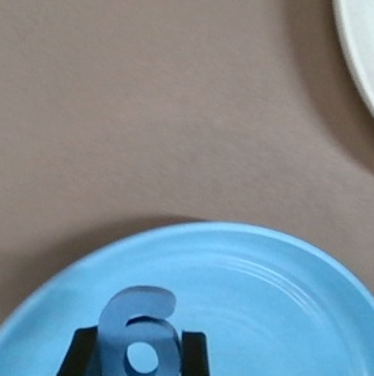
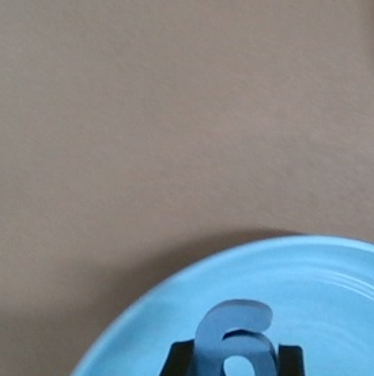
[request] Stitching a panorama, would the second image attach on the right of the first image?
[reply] No.
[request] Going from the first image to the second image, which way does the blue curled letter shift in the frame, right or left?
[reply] Right.
